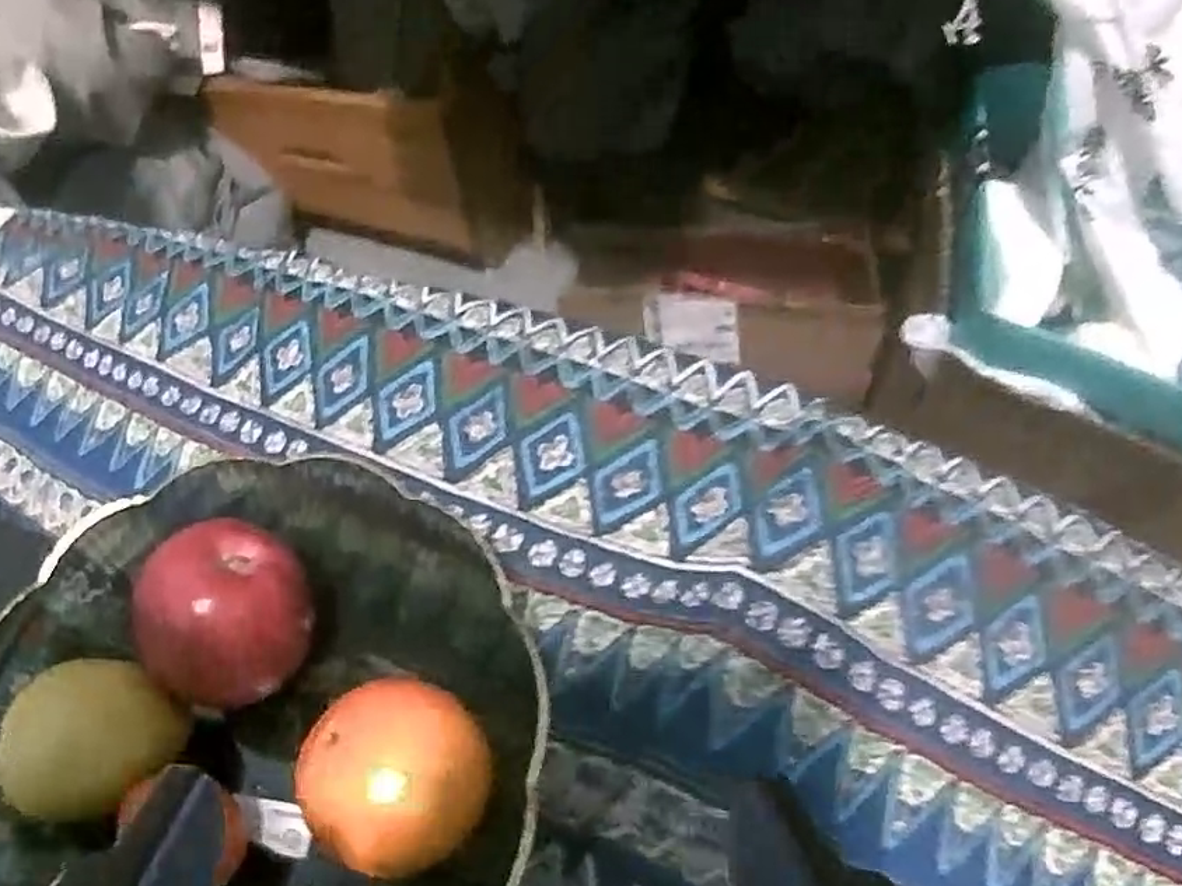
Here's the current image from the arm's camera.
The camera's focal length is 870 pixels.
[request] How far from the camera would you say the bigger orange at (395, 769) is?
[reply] roughly 10.3 in
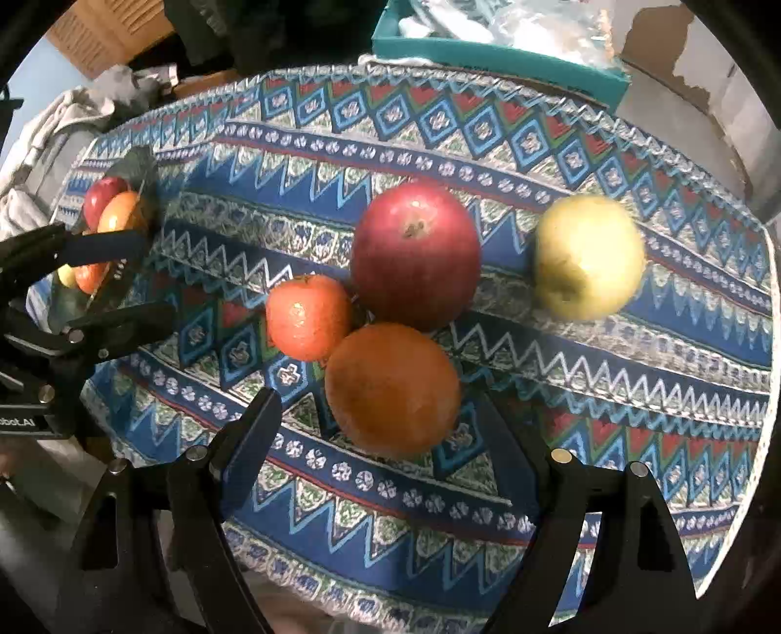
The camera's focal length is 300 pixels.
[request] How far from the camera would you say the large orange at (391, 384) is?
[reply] roughly 4.4 in
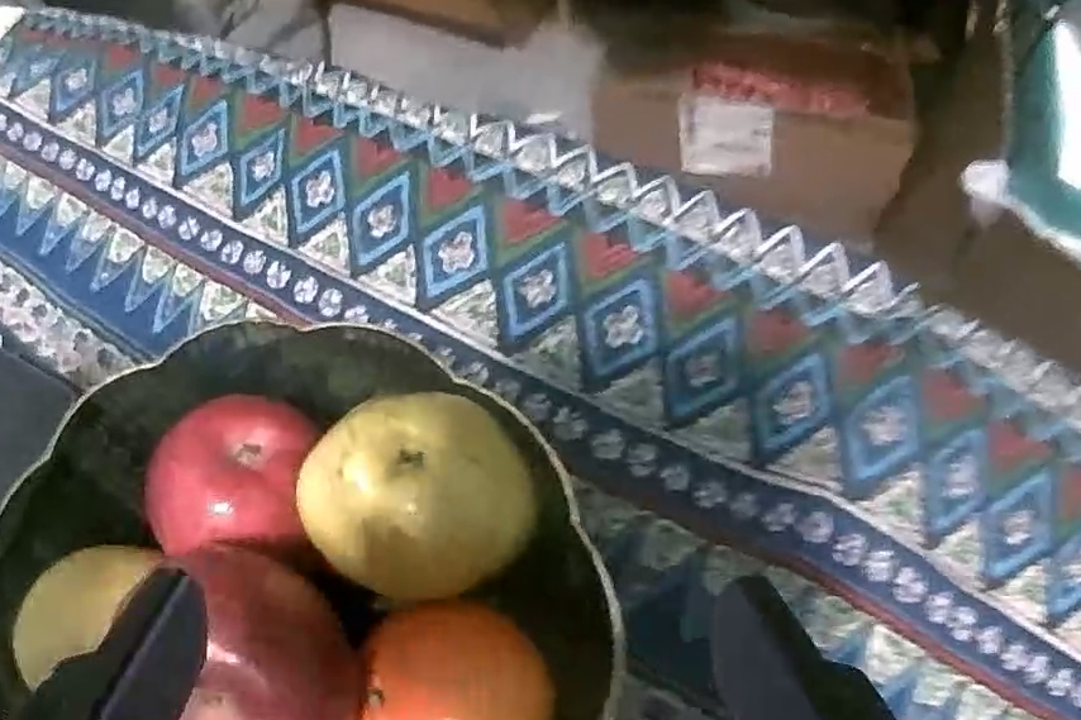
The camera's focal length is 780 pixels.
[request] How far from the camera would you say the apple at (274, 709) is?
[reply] roughly 7.2 in
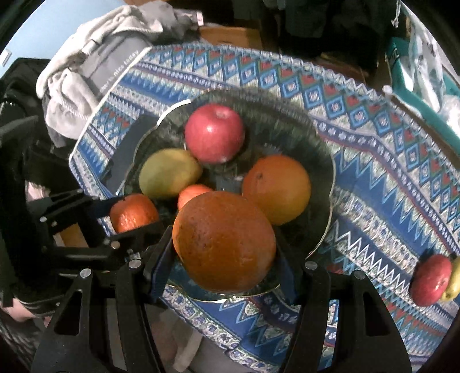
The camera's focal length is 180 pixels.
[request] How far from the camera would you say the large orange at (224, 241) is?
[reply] roughly 3.0 in
